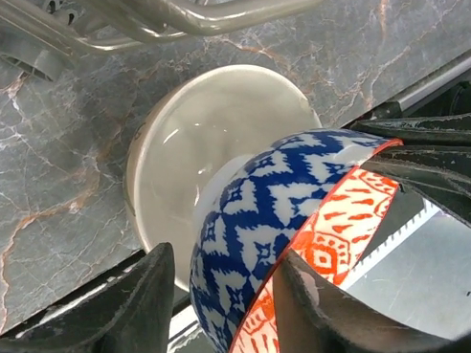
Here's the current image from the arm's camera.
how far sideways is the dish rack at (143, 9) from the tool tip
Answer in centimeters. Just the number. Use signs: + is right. -1.4
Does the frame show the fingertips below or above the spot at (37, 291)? above
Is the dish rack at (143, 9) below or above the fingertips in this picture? above
